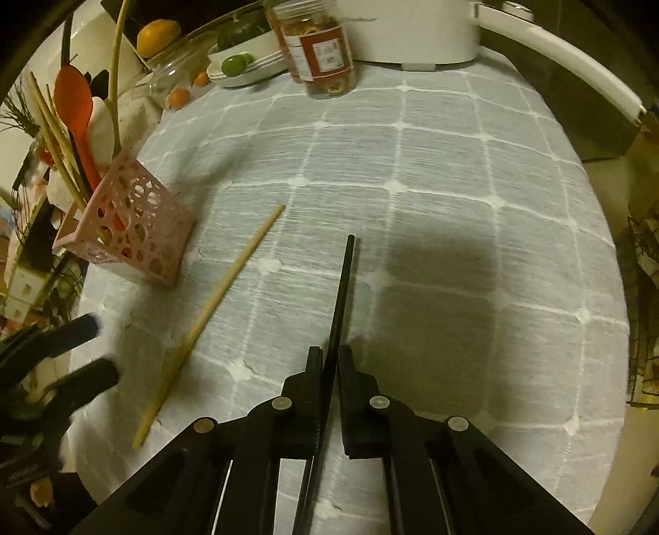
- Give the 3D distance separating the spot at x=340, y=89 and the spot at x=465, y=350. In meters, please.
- The actual distance between the spot at x=340, y=89 and the spot at x=465, y=350 is close to 0.260 m.
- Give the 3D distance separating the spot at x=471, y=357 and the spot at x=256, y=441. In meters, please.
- The actual distance between the spot at x=471, y=357 and the spot at x=256, y=441 is close to 0.111 m.
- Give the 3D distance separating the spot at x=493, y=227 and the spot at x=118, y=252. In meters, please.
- The actual distance between the spot at x=493, y=227 and the spot at x=118, y=252 is close to 0.245 m.
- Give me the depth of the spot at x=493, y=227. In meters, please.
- From the lens, the spot at x=493, y=227 is about 0.135 m away.
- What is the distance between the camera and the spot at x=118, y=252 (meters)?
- The distance between the lens and the spot at x=118, y=252 is 0.122 m.
